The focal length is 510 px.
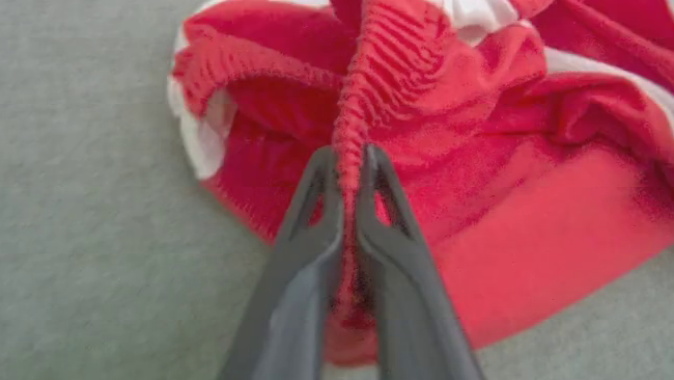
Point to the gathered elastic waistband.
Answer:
(386,52)

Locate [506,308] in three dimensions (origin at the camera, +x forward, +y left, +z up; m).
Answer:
(0.145, -0.047, -0.032)

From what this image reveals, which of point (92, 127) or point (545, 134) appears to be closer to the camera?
point (92, 127)

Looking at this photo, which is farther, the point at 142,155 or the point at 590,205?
the point at 590,205

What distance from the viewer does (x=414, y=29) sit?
0.119m

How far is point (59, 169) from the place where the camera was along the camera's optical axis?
0.129 meters

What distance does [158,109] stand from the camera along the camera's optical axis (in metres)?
0.146

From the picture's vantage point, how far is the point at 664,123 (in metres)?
0.161

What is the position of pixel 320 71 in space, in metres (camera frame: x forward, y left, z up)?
(0.131, 0.004, 0.032)

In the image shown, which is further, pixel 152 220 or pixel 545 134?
pixel 545 134

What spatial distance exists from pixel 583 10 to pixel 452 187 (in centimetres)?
7.8

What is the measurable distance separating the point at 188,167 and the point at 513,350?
109 mm

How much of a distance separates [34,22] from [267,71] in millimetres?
75

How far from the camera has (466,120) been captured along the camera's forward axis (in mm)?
136

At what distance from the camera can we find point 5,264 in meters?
0.116

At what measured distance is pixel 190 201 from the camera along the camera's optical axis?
0.451 ft

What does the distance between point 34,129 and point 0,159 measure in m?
0.011

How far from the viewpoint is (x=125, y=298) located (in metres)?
0.123
